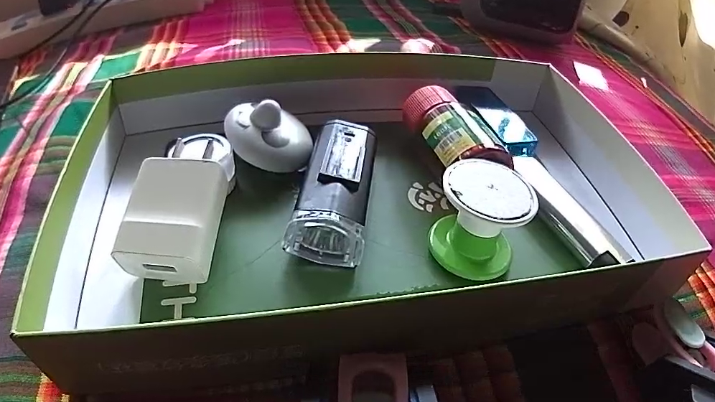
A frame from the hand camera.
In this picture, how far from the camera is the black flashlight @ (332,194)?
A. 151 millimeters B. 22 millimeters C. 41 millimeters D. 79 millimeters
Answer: A.
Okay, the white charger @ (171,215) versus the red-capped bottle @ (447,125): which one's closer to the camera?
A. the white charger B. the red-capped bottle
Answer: A.
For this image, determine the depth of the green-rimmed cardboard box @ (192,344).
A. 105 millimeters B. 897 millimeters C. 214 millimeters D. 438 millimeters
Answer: A.
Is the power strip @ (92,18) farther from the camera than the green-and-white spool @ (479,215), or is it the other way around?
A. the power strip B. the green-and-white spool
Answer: A.
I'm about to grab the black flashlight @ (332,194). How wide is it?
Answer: 24 millimeters.
